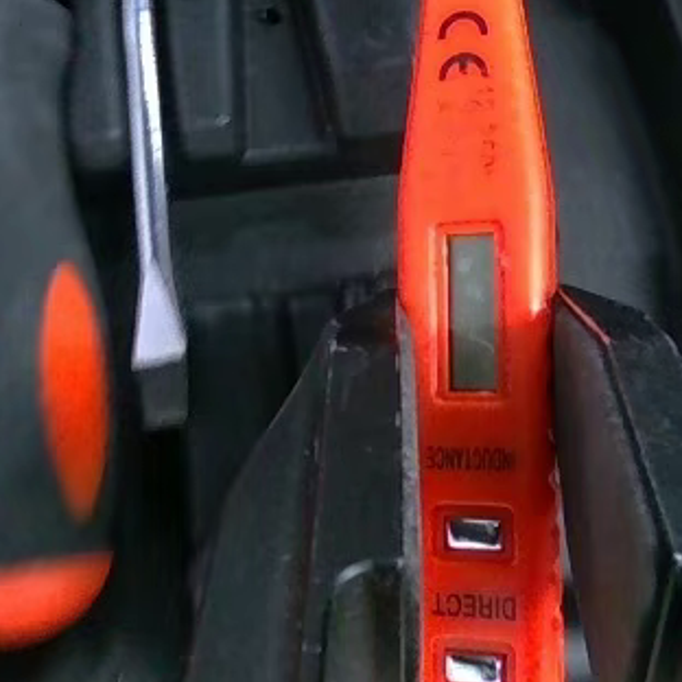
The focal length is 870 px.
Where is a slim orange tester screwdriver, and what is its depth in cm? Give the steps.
Location: (473, 184)
Endpoints: (396, 266), (556, 263)
Span in pixels = √((556 − 396)² + (266 − 263)²) = 160 px
True span ≈ 1.7 cm
Distance = focal length × true span / span in pixels = 870 × 1.7 / 160 = 9.2 cm
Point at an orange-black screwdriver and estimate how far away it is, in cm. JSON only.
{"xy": [1, 468], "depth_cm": 10.2}
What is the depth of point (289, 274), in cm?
13.1
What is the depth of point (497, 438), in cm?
8.9
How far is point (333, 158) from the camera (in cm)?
13.2
